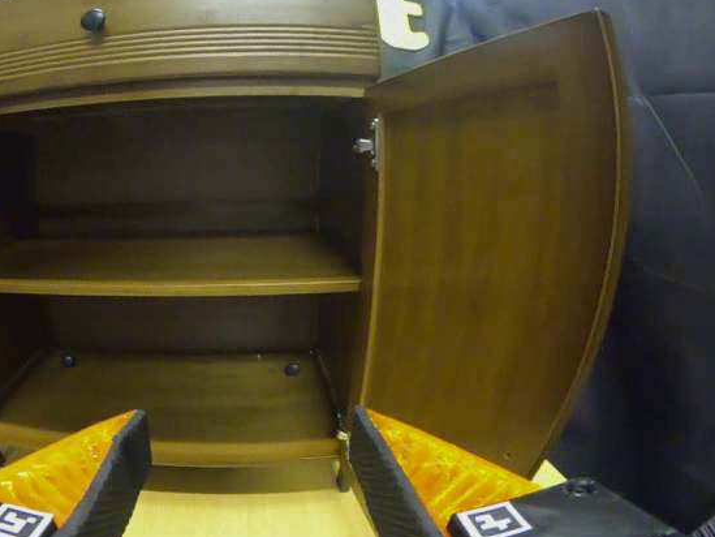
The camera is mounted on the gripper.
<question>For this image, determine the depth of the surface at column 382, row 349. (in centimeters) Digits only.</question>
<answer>41.1</answer>
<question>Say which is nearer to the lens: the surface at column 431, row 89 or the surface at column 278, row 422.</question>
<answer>surface at column 431, row 89</answer>
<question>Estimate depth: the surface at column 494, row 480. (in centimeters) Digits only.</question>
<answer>10.1</answer>
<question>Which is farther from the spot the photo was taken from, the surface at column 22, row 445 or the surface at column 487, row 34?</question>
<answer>surface at column 487, row 34</answer>
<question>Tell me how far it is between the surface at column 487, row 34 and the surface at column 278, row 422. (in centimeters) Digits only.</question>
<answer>128.4</answer>
